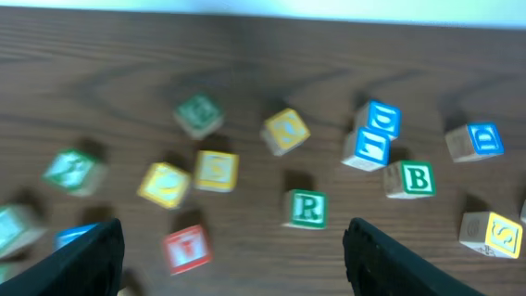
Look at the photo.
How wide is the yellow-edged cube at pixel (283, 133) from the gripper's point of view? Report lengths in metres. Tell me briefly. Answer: The yellow-edged cube at pixel (283, 133) measures 0.040m across.
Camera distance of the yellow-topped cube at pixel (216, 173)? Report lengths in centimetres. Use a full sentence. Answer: The distance from the camera to the yellow-topped cube at pixel (216, 173) is 25.7cm.
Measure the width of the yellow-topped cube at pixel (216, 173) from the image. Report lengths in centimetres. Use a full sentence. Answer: The breadth of the yellow-topped cube at pixel (216, 173) is about 3.4cm.
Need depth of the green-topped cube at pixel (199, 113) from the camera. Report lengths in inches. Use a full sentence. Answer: From where the picture was taken, the green-topped cube at pixel (199, 113) is about 10.8in away.
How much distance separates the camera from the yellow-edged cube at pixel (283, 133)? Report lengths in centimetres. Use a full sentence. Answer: The camera sees the yellow-edged cube at pixel (283, 133) at a depth of 27.2cm.
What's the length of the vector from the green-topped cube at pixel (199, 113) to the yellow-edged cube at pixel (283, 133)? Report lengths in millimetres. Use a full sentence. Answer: The direct distance between the green-topped cube at pixel (199, 113) and the yellow-edged cube at pixel (283, 133) works out to 78mm.
